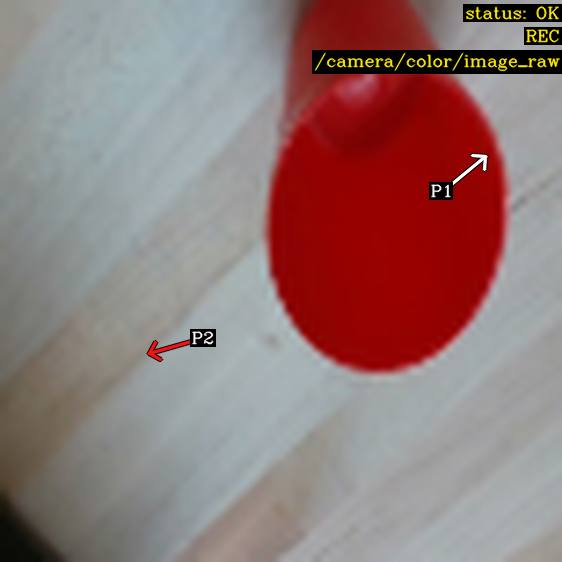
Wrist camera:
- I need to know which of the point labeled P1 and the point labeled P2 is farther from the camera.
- the point labeled P2
